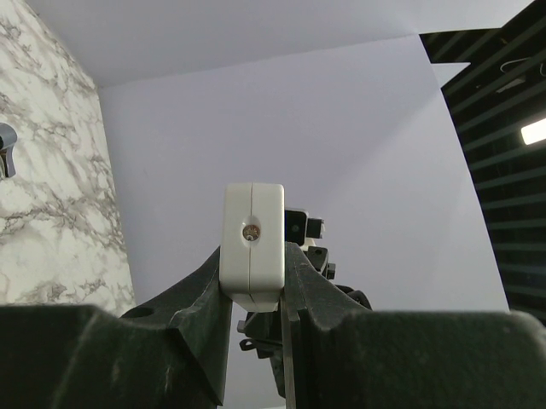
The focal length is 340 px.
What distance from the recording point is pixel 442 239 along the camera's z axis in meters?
0.874

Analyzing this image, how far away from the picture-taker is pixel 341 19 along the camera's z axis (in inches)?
33.41

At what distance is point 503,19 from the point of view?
3.148ft

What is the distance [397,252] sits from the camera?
0.867 meters

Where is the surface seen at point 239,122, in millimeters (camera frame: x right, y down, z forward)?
(-98, -235, 907)

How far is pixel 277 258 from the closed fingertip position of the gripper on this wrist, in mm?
51

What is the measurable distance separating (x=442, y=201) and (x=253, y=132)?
539 mm

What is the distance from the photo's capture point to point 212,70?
925mm

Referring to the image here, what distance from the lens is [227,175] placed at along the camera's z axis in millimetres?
883

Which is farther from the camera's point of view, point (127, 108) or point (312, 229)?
point (127, 108)

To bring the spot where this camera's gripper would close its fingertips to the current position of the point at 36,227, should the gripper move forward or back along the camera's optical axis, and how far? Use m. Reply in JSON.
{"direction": "forward", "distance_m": 0.309}

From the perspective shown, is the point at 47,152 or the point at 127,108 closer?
the point at 47,152

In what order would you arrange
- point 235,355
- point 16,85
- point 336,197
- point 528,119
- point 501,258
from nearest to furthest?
point 16,85 → point 235,355 → point 336,197 → point 528,119 → point 501,258

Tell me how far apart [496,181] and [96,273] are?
2.573 meters

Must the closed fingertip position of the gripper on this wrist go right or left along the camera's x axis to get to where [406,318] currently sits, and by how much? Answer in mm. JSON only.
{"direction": "right", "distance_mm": 20}

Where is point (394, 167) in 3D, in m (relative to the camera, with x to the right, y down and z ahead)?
(0.322, -0.111, 0.900)

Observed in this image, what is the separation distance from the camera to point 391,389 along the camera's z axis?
30 mm

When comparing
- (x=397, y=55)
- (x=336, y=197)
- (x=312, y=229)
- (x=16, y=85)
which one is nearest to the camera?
(x=312, y=229)

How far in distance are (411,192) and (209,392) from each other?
0.893 m

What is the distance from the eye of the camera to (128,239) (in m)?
0.830

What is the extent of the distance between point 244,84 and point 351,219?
0.472 m

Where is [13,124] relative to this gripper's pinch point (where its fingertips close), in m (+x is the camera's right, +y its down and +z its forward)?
(-0.358, -0.136, 0.311)

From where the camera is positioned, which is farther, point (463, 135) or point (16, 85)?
point (463, 135)

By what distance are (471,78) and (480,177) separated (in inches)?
27.97

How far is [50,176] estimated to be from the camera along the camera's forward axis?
0.527 metres

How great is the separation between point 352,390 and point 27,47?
721 millimetres

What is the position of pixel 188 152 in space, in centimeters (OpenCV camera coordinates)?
(-23.1, -15.0, 88.5)
